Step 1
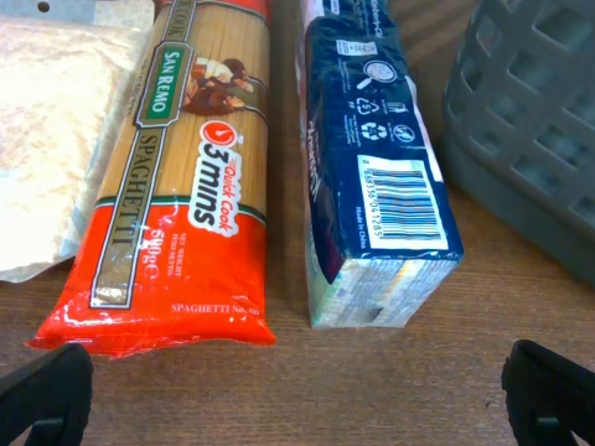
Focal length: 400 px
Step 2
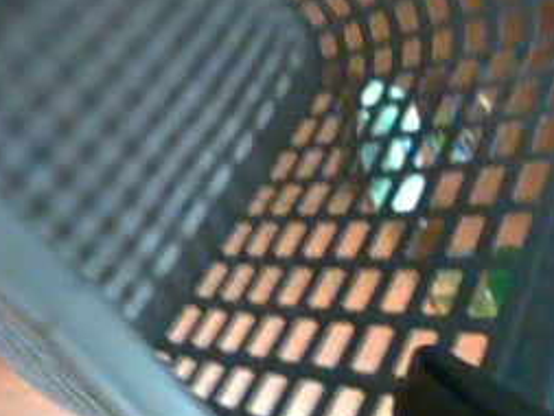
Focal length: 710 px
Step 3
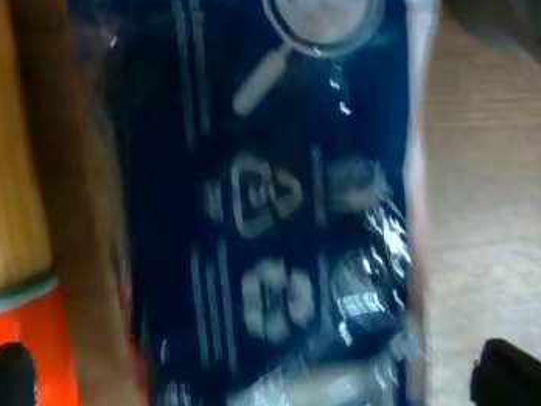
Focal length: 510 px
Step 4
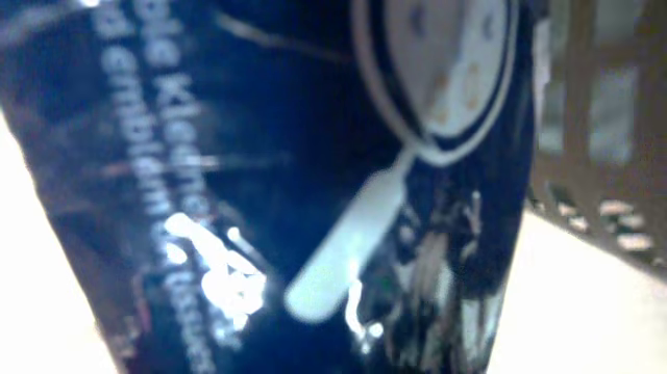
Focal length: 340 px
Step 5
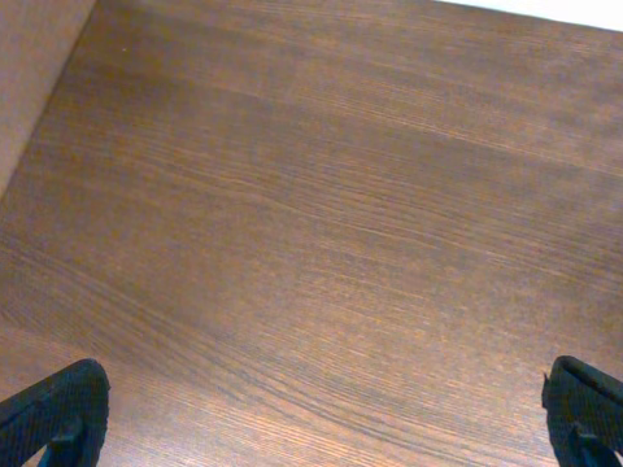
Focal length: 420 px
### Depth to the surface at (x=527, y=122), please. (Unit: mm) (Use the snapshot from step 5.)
about 377 millimetres

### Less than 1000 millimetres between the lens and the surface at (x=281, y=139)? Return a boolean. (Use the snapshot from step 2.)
true

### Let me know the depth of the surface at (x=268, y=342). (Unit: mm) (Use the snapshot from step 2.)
about 414 millimetres

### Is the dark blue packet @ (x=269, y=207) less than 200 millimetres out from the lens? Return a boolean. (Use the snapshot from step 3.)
true

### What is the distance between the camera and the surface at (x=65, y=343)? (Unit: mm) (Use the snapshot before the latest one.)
about 224 millimetres

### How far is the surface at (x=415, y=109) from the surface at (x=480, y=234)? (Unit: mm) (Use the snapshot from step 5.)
about 135 millimetres

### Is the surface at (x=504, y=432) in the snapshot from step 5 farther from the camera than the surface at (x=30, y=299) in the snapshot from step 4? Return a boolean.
true

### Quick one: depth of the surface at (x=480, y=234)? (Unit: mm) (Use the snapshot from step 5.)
about 360 millimetres

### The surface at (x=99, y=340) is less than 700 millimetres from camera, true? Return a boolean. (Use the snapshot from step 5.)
true

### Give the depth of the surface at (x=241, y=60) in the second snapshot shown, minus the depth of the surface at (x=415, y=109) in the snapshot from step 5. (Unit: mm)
157 millimetres

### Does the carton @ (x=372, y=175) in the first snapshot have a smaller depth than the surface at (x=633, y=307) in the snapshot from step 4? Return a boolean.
true

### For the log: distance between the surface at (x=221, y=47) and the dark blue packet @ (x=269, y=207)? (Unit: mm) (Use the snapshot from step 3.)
about 24 millimetres

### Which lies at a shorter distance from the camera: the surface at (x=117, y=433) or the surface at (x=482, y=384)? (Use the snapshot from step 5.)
the surface at (x=117, y=433)

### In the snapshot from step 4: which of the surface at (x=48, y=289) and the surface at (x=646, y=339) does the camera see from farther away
the surface at (x=646, y=339)

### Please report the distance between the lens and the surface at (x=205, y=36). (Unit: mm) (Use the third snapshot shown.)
about 69 millimetres

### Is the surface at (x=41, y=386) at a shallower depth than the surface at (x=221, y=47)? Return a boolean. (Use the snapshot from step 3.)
false

